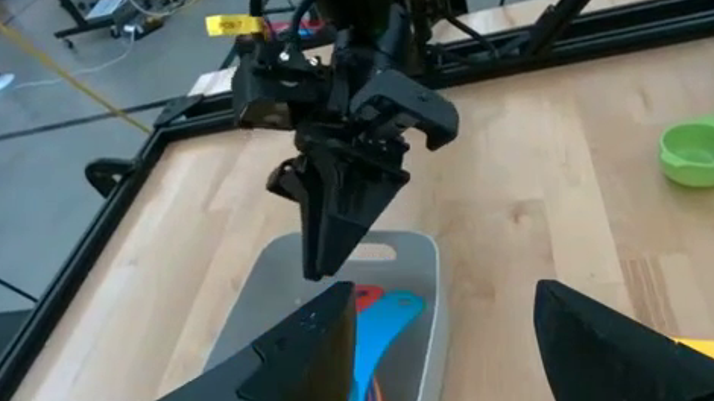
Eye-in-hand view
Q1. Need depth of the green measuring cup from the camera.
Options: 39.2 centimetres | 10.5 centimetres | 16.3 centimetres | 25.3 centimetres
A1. 39.2 centimetres

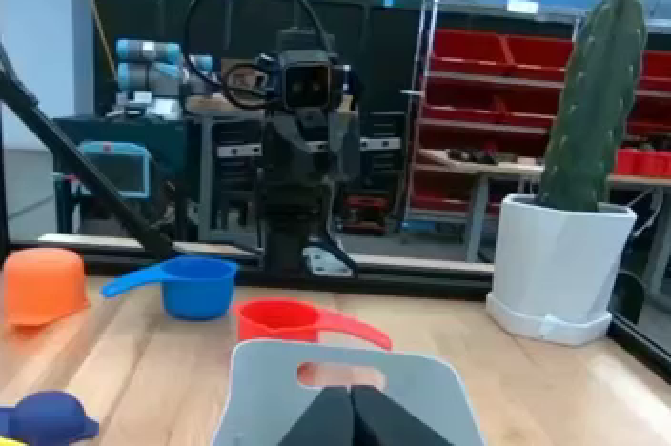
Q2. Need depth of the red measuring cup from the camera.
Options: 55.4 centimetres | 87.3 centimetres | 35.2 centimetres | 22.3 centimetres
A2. 55.4 centimetres

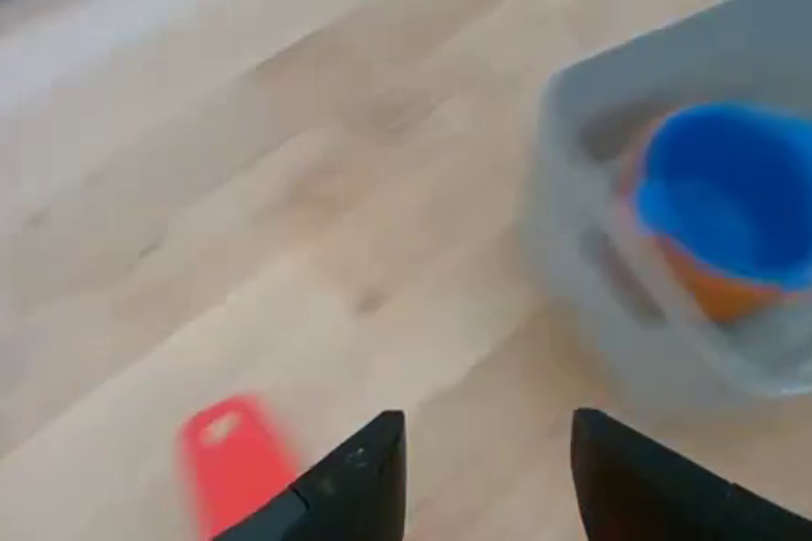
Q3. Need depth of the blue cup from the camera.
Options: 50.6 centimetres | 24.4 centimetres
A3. 24.4 centimetres

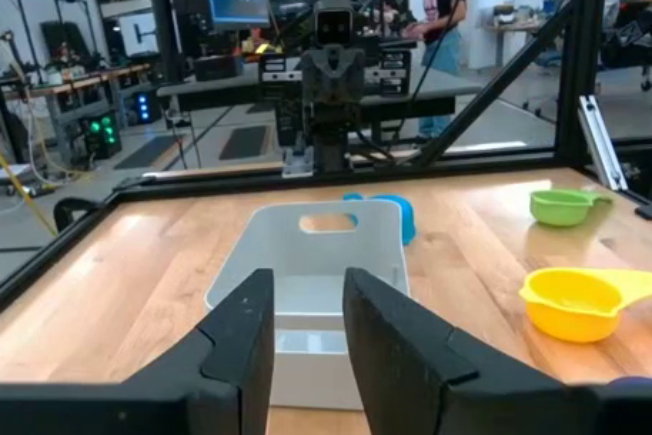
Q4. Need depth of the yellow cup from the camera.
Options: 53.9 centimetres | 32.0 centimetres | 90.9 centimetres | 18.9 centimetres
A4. 32.0 centimetres

